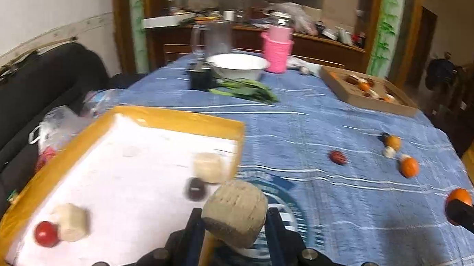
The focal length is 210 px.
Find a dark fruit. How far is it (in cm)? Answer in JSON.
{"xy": [197, 187], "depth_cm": 22.8}
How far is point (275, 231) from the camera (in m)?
0.097
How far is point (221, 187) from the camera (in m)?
0.114
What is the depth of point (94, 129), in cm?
27.9
